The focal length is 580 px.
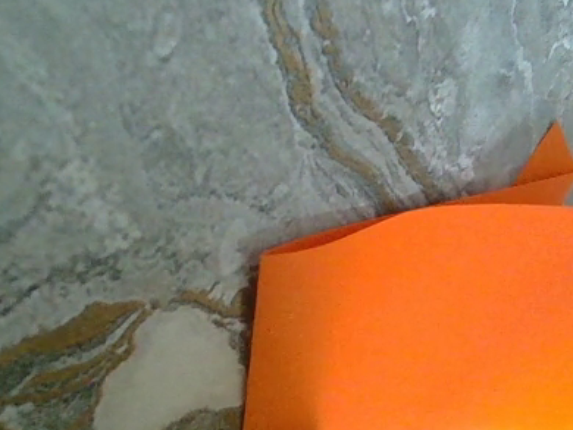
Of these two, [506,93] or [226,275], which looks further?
[506,93]

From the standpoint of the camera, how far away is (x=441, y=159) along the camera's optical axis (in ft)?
0.291

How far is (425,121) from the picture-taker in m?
0.083

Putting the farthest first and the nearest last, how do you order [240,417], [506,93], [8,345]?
[506,93] → [240,417] → [8,345]

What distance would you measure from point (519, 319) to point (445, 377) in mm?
21

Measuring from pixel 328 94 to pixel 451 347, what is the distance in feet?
0.184

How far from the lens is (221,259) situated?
6.5cm

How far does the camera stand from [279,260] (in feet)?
0.228

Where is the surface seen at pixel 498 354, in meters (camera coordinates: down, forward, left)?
(0.028, 0.111, -0.042)

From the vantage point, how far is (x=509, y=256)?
0.103 metres

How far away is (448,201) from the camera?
0.094 m

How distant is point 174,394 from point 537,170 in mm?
82

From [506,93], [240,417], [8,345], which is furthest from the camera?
[506,93]

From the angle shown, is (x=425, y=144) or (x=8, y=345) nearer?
(x=8, y=345)

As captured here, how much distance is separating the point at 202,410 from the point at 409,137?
4.6cm

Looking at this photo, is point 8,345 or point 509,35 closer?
point 8,345

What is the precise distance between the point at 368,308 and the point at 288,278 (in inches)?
0.72

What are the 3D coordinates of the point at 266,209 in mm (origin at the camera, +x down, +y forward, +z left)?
(-1, 67, 2)

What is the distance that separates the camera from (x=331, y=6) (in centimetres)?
6.5

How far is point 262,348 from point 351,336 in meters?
0.017

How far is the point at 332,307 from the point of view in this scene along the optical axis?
0.079 meters

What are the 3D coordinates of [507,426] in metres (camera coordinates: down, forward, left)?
(0.047, 0.122, -0.049)

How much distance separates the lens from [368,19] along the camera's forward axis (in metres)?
0.069
